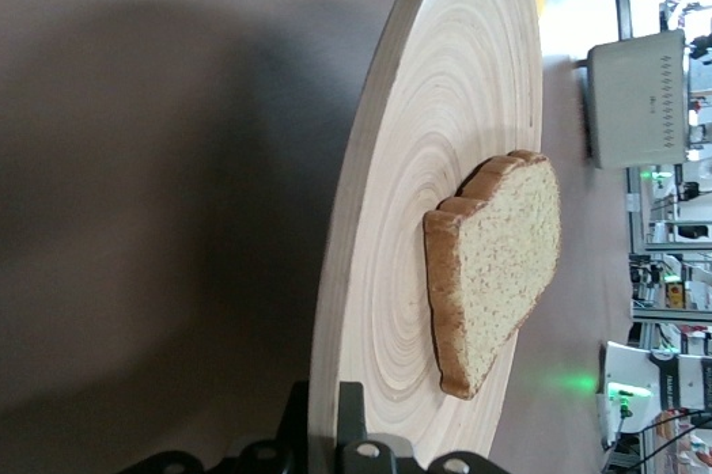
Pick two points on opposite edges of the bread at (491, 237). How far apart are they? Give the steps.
Actual span ≈ 10.9 cm
Edge pixels: (488, 159), (497, 356)
Span in the image = sqrt((497 - 488)^2 + (356 - 159)^2) = 197 px
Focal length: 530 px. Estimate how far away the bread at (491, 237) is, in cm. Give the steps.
Depth = focal length * actual span / span in the image = 530 * 10.9 / 197 = 29.3 cm
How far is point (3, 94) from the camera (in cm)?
15.4
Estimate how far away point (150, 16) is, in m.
0.20
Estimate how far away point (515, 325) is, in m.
0.31
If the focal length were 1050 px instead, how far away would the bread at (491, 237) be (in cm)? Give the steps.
Depth = focal length * actual span / span in the image = 1050 * 10.9 / 197 = 58.1 cm
